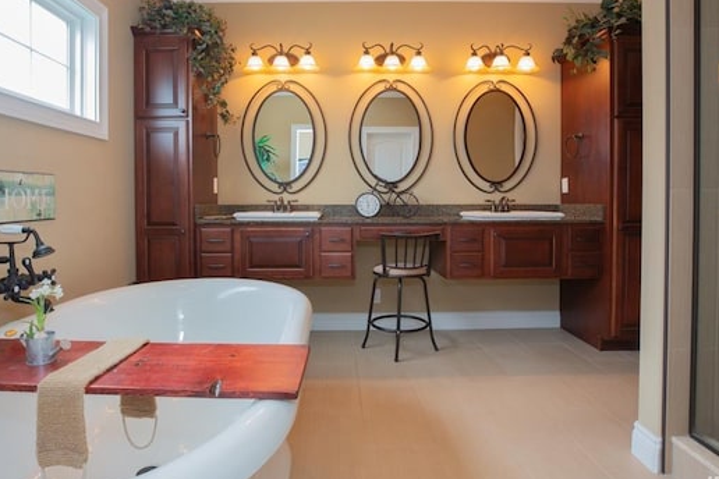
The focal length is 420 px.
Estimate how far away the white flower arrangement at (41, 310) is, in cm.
118.8
